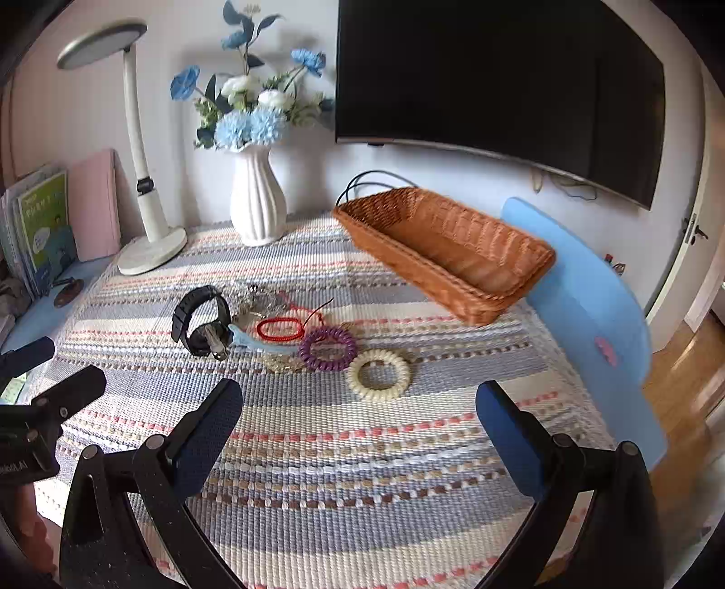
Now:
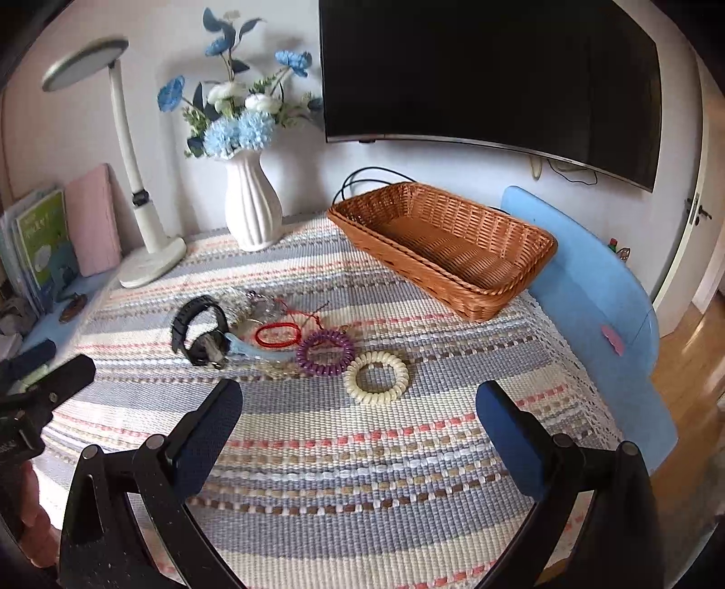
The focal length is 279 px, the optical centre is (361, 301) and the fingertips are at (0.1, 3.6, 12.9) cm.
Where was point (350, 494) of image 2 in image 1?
[350, 488]
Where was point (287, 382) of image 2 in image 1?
[289, 376]
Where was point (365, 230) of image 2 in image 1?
[371, 231]
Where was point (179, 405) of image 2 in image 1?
[176, 395]
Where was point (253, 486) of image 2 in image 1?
[253, 479]
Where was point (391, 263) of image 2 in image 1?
[394, 265]
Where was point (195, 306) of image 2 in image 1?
[199, 295]
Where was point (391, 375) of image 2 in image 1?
[392, 373]
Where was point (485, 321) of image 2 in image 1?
[484, 325]
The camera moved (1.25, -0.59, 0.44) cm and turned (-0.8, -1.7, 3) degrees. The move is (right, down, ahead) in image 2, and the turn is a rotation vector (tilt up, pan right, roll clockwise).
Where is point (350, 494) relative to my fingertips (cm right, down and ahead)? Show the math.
Match in image 1: (350, 488)
Lens distortion: too large to triangulate
Depth ≈ 16.4 cm
Right of the camera ≈ -0.8 cm
Down from the camera ≈ 13.7 cm
Offset = (right, down, depth) − fingertips = (-0.8, 13.7, 16.4) − (0.1, 3.6, 12.9) = (-0.9, 10.1, 3.5) cm
Would closing now pinch that exact spot? no
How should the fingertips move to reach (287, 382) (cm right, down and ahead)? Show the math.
Match in image 1: (289, 376)
Lens distortion: small
With the camera's turn undone = (289, 376) rotated by (0.8, 1.7, -3) degrees = (302, 375)
Shift in x = 302 − 287 = 15 px
Pixels from centre = 302 − 361 = -59 px
Depth = (focal length × move right − pixels from centre × move ahead) ÷ shift = (279 × 1.25 − (-59) × 0.44) ÷ 15 = (348.75 − (-25.96)) ÷ 15 = 374.71 ÷ 15 = 25.0 cm
Right of the camera ≈ -7.0 cm
Down from the camera ≈ 7.6 cm
Offset = (right, down, depth) − fingertips = (-7.0, 7.6, 25.0) − (0.1, 3.6, 12.9) = (-7.1, 4.0, 12.1) cm
Would closing now pinch that exact spot? no
